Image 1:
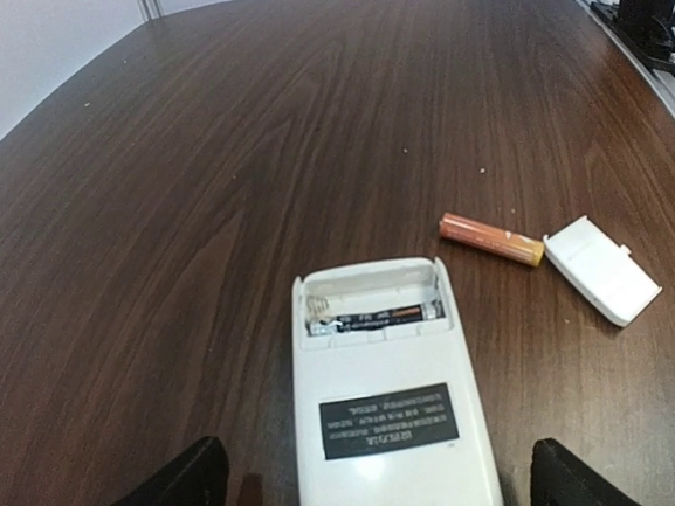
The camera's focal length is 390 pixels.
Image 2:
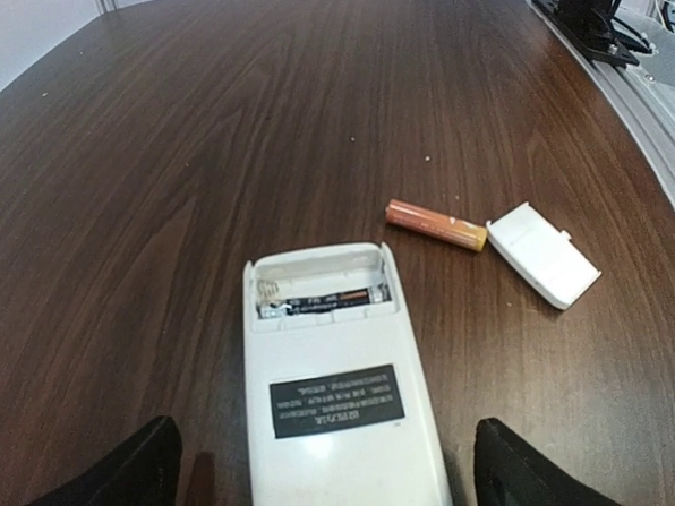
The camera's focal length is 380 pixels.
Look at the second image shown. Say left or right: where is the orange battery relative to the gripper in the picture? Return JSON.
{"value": "right"}
